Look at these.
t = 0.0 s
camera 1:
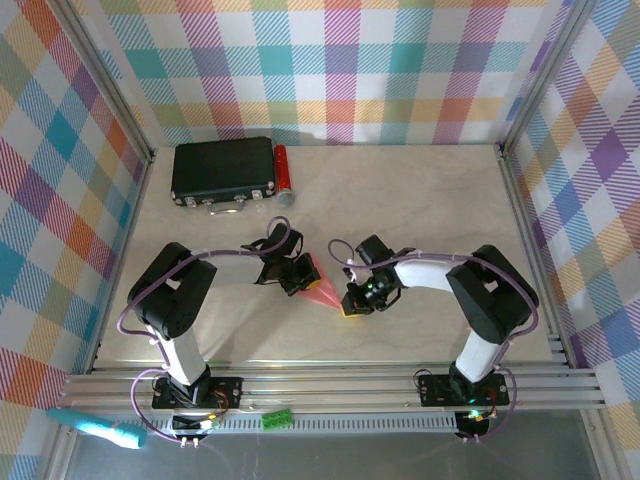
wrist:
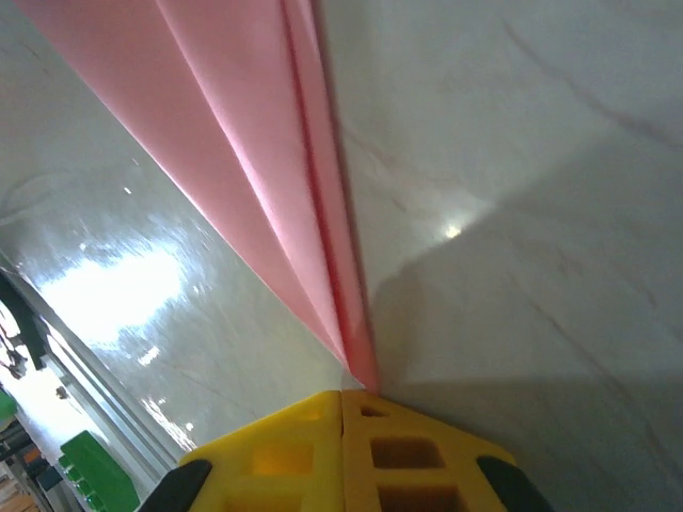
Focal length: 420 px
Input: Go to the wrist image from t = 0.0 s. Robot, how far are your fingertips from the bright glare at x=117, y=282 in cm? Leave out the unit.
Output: 10.3
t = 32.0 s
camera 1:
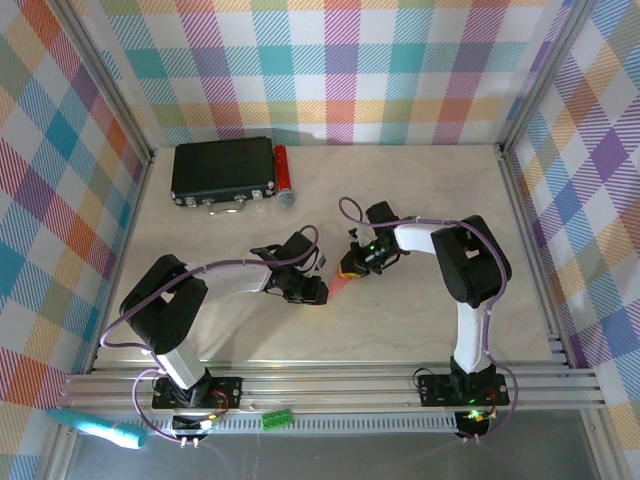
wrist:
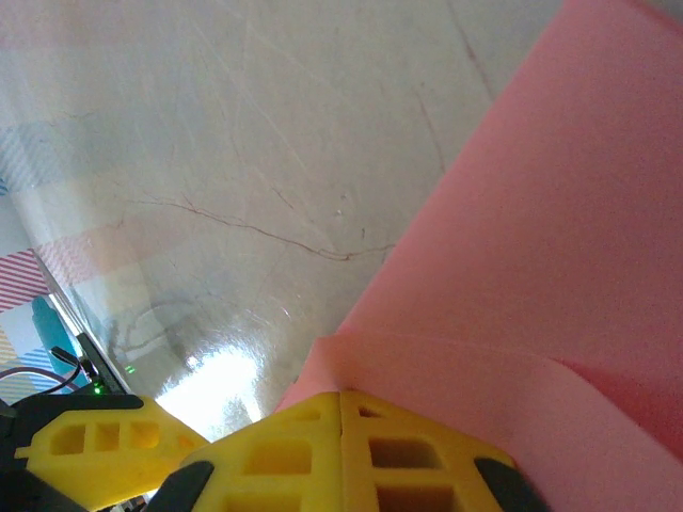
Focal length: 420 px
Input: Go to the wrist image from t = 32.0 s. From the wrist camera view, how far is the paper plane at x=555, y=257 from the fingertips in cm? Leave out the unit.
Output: 6.2
